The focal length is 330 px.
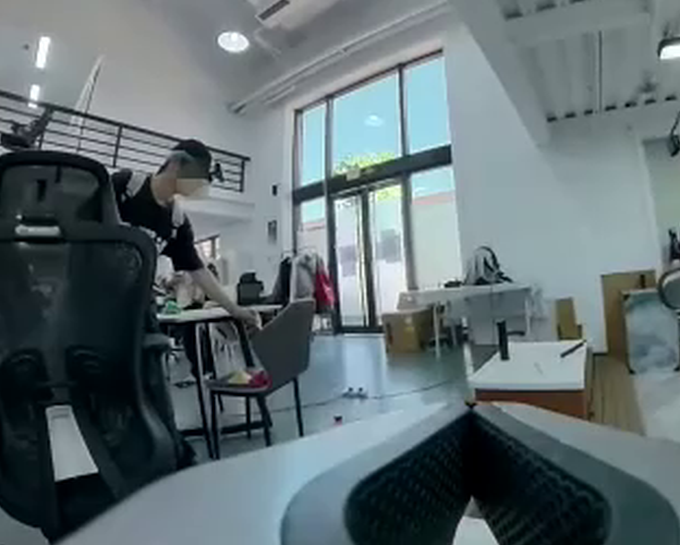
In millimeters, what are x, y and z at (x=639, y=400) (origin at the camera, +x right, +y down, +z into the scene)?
(2008, 1013, 1623)

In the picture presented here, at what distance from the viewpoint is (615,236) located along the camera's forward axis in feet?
8.437

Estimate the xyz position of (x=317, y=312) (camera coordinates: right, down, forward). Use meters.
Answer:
(-0.369, 0.638, 5.497)

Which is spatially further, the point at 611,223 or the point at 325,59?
the point at 325,59

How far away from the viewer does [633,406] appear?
158.2 cm

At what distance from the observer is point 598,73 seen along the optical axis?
6.210 feet

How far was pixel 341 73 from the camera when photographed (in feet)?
16.619

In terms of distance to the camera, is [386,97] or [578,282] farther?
[386,97]

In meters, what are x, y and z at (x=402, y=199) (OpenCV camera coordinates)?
(0.864, -1.066, 4.719)

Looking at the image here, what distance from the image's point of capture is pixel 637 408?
153.0 cm

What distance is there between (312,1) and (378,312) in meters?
4.818

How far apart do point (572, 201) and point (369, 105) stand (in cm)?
365.7

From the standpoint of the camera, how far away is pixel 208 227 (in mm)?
7081

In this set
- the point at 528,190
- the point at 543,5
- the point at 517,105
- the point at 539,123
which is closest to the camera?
the point at 543,5

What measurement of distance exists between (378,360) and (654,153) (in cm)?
386.6

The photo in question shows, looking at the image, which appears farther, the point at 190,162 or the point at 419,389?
the point at 419,389

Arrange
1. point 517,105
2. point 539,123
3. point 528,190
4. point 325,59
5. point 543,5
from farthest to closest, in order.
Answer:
point 325,59
point 528,190
point 539,123
point 517,105
point 543,5

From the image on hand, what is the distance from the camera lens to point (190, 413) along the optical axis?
7.659 ft

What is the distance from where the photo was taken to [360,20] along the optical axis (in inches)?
172.86

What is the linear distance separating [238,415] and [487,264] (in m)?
2.432

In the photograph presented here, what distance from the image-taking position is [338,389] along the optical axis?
2.757 meters

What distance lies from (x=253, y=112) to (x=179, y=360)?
15.969 feet

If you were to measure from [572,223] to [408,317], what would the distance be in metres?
2.145
